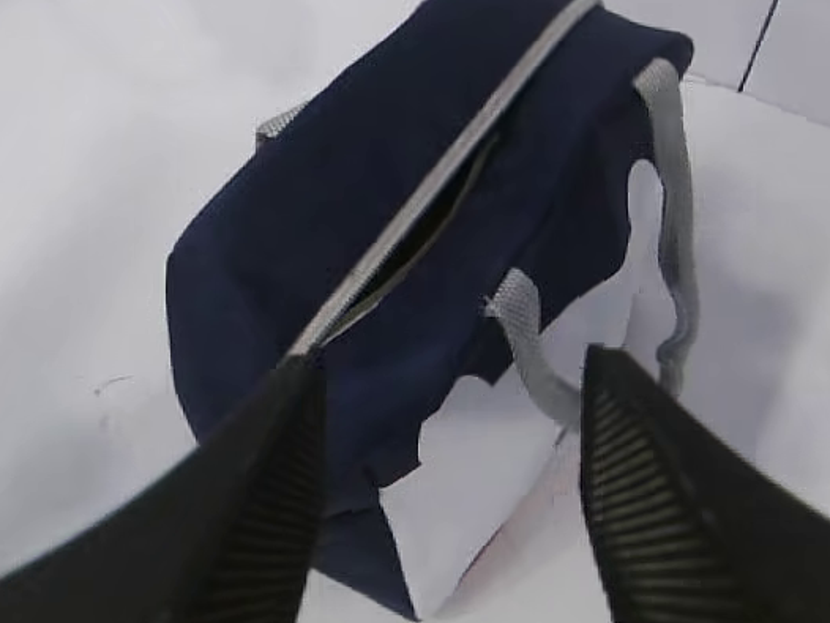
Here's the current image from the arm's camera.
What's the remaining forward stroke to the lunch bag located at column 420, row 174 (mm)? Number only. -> 119
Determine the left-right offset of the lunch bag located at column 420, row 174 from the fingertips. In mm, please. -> 6 left
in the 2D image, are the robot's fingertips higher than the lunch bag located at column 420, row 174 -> no
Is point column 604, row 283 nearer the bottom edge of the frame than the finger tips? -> no
